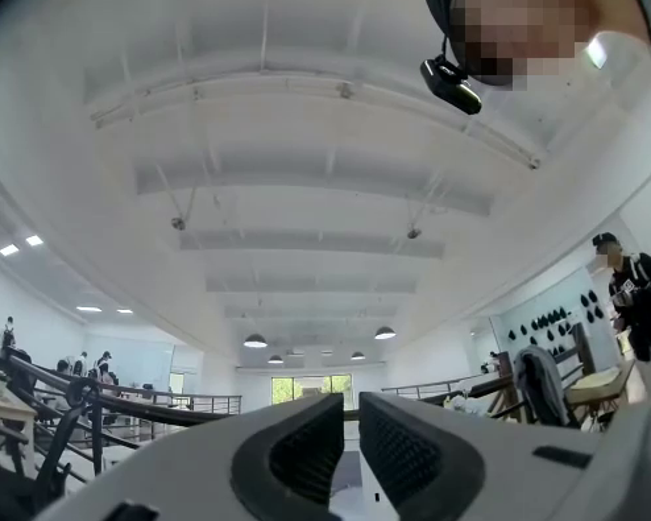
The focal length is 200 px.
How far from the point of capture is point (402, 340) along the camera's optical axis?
5550 millimetres

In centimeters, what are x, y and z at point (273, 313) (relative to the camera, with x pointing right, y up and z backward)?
(-151.5, -148.6, -550.7)

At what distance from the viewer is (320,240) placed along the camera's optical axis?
3797 millimetres

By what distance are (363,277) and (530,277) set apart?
3408mm

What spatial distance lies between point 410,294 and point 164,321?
19.620 feet

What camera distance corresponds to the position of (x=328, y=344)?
6246 mm

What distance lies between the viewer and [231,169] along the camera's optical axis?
98.16 inches

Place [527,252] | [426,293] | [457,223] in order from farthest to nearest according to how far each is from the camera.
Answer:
[426,293] → [457,223] → [527,252]

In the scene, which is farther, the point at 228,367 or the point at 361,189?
the point at 228,367

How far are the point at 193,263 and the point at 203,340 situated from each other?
2.240 meters

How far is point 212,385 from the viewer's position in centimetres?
471.3

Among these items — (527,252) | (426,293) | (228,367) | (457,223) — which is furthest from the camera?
(228,367)

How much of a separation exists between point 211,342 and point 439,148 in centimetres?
663.8

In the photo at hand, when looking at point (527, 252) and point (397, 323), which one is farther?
point (397, 323)

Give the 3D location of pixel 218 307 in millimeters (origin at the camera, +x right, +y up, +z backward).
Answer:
(-3052, -1261, -5197)

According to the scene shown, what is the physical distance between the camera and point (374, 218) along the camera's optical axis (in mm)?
3356

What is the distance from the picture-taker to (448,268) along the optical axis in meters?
4.025

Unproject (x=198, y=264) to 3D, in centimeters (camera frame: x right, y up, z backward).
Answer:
(-277.0, -2.2, -401.7)

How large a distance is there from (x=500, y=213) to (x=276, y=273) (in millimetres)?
4689

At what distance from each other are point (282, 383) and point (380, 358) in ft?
11.383

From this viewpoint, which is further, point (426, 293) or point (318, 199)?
point (426, 293)

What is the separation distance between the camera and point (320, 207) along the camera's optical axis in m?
3.167

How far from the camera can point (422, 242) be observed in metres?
3.828
